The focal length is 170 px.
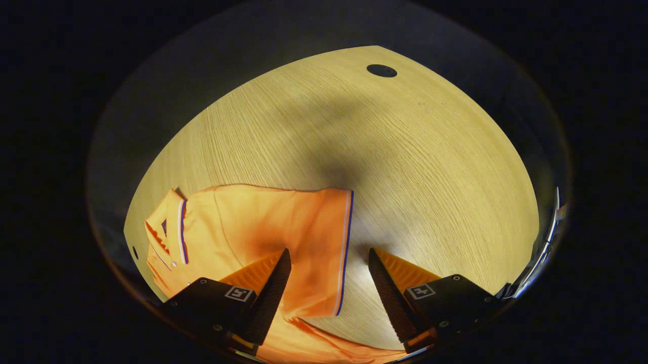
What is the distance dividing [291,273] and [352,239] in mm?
70

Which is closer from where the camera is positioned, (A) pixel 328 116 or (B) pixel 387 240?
(B) pixel 387 240

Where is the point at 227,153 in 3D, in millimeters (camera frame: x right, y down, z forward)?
(-121, -46, 173)

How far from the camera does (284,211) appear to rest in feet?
0.480

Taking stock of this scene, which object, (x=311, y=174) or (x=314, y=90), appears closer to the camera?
(x=311, y=174)

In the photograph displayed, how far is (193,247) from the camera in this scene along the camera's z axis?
0.136 m

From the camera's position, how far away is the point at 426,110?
16.8cm

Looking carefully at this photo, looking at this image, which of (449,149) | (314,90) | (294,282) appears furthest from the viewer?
(314,90)

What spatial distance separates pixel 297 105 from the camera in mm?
178

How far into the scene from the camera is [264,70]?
0.691 ft

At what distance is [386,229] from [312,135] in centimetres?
13.2

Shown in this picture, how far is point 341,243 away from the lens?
0.451 ft

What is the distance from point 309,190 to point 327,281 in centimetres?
10.2

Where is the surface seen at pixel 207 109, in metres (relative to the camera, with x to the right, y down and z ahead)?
(-0.216, -0.163, 0.209)

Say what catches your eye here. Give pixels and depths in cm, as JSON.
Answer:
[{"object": "wooden table", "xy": [430, 167], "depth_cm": 15.1}, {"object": "orange shirt", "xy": [263, 227], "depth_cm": 14.5}]

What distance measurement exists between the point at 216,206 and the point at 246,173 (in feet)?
0.192

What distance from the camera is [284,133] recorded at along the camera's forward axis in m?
0.169

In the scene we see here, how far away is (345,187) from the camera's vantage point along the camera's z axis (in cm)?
15.3
